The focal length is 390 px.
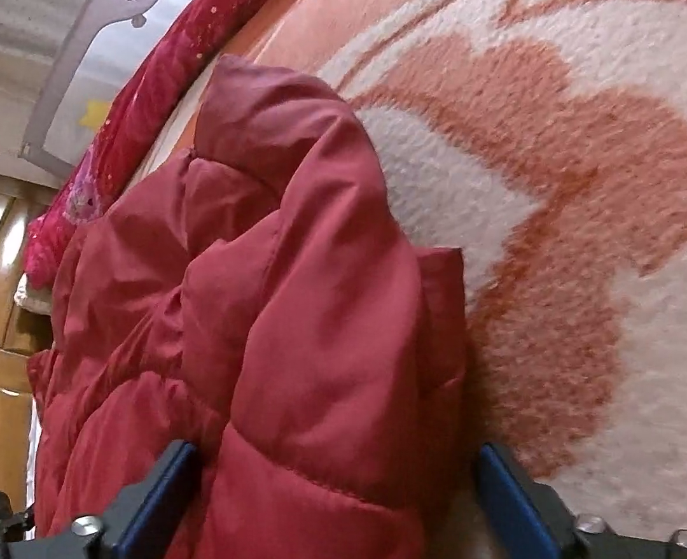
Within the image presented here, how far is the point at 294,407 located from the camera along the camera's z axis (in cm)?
8.7

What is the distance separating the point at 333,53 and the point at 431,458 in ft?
0.963

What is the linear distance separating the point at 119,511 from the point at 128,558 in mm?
14

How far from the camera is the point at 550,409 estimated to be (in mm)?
97

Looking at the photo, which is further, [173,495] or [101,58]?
[101,58]

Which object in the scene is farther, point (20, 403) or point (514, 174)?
point (20, 403)

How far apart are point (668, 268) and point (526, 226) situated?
0.170 feet

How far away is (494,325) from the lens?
0.398 feet

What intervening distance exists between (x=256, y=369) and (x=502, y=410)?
7.4 cm

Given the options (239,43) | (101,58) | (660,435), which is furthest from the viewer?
(101,58)

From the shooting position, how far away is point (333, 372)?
88mm

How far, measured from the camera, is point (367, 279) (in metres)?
0.100

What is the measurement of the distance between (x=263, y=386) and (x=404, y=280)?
4.5 cm

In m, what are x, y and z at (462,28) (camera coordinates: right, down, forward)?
(0.067, -0.145, 0.183)

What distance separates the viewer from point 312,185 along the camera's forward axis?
0.370 ft

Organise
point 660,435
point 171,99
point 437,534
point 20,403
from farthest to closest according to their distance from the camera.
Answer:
point 20,403 > point 171,99 > point 437,534 > point 660,435

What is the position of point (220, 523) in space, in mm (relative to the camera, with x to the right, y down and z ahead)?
(-33, 63, 85)

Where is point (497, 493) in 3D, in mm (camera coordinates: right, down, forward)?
(41, 54, 85)

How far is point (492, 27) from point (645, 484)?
21.2 centimetres

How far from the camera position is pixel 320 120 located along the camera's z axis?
0.132 metres

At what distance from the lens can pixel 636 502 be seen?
6.8 centimetres

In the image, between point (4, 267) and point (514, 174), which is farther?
point (4, 267)

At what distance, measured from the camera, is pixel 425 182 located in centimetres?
16.5
